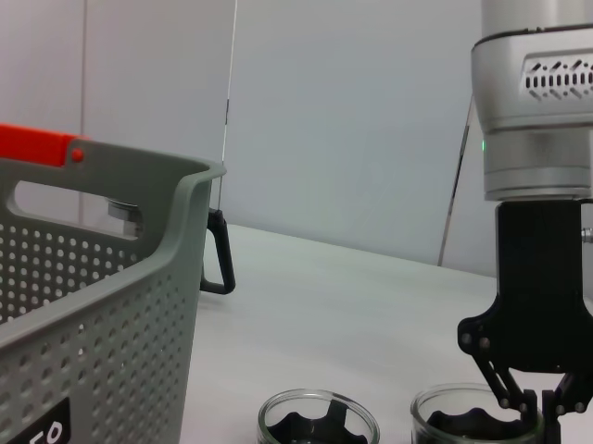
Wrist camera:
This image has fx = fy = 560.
* **camera-to-spot at <148, 351> distance:** 289 mm.
* **the spot at <394, 54> or the spot at <258, 425> farther away:** The spot at <394, 54>.
* **the spot at <159, 420> camera depth:** 320 mm.
* **spatial distance the spot at <271, 142> to the spot at <447, 332>:** 466 mm.
* **which farther the spot at <239, 429> vs the spot at <447, 332>:** The spot at <447, 332>.
* **the spot at <271, 142> z-depth:** 959 mm.
